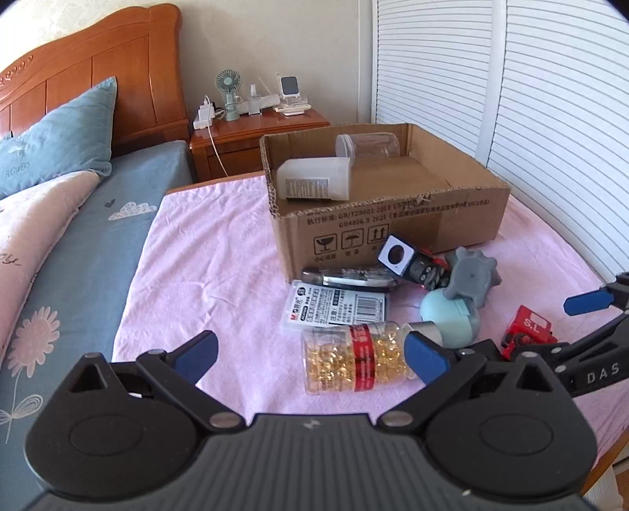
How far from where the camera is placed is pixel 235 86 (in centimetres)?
93.8

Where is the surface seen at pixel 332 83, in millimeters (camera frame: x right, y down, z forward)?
(104, -843, 1176)

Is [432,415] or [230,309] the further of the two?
[230,309]

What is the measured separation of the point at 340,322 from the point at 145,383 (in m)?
0.17

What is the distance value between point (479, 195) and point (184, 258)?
32.1 cm

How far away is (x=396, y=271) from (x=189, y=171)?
0.87m

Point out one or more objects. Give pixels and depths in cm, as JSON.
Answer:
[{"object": "capsule bottle", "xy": [354, 356], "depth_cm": 16.9}, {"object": "pink bed cover", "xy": [220, 252], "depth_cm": 31.6}, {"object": "cardboard box", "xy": [393, 228], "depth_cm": 25.2}, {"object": "white bottle", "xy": [315, 185], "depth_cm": 32.5}, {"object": "mint case", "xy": [452, 318], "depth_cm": 20.8}]

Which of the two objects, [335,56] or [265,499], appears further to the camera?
[335,56]

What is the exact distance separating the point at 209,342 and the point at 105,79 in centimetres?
121.4

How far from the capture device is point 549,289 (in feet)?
0.80

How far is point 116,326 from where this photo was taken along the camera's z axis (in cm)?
34.2

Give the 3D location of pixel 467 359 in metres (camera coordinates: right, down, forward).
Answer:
(0.052, 0.031, 0.083)

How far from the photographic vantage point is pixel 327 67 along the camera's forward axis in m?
1.12

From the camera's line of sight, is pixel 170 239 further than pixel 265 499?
Yes

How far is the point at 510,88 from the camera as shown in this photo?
0.47 m

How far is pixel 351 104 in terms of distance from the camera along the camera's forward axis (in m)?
1.27

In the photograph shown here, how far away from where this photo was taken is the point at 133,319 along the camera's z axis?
245 mm

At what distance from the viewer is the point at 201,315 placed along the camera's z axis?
0.822ft
